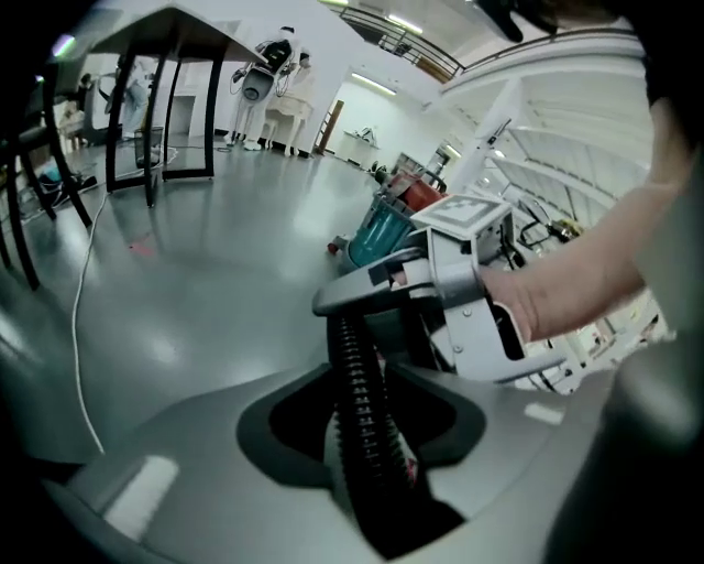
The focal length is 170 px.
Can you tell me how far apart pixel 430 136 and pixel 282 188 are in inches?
195.74

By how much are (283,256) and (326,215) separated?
0.52 metres

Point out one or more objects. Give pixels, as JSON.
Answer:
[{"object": "black ribbed vacuum hose", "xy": [353, 354]}]

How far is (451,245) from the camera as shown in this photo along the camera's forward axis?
0.10 m

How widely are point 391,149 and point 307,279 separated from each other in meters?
4.92

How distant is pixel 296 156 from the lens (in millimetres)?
2035

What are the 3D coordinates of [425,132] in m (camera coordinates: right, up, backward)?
(1.907, 4.098, -3.472)

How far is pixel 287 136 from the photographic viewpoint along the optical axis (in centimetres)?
179.2

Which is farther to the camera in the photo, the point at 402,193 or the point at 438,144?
the point at 438,144

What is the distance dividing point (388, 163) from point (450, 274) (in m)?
5.16

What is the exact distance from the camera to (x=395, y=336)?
0.400 ft

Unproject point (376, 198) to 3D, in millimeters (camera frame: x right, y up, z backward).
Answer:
(64, 255, -482)

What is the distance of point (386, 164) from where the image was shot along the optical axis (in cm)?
401.7

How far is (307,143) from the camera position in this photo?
198.3 cm

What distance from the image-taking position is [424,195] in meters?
0.42

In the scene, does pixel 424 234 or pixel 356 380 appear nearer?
pixel 356 380

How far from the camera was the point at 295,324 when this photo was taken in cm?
43.4
